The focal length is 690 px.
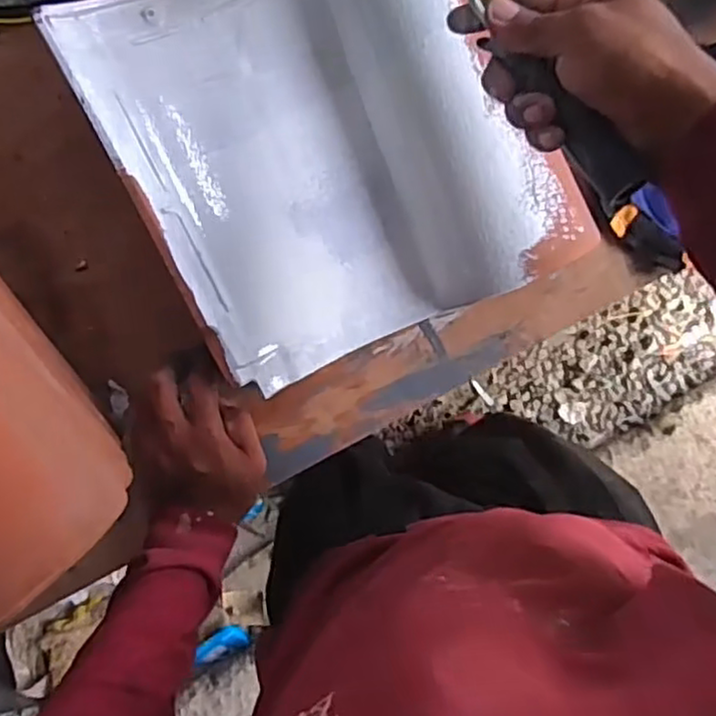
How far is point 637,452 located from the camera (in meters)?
1.383

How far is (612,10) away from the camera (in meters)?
0.353

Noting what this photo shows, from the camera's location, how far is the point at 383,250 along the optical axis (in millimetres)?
545

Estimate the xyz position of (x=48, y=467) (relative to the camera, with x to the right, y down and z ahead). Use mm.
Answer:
(-166, 59, 356)

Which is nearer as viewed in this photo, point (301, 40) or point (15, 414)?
point (15, 414)

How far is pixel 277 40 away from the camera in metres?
0.503

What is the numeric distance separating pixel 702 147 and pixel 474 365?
26.1cm

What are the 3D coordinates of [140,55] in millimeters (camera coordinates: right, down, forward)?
(-158, -221, 469)

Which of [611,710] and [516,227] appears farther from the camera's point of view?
[516,227]

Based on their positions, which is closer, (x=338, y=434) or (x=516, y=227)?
(x=516, y=227)

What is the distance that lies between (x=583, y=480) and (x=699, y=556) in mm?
838

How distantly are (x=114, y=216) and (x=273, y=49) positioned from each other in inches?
7.16

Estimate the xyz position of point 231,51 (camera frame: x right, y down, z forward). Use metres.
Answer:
(-0.096, -0.232, 0.497)

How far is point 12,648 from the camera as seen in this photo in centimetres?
133.3

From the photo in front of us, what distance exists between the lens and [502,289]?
521 millimetres

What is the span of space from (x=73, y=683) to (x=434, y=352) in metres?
0.347

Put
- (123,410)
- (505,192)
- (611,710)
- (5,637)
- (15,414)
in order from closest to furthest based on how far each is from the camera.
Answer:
(611,710), (15,414), (505,192), (123,410), (5,637)

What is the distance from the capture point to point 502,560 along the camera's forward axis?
0.424 metres

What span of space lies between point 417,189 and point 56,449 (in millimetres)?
324

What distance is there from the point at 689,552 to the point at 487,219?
1095mm

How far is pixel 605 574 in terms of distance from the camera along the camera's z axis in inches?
16.67

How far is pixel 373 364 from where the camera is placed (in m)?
0.570

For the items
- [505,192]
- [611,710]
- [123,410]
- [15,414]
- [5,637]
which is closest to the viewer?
[611,710]
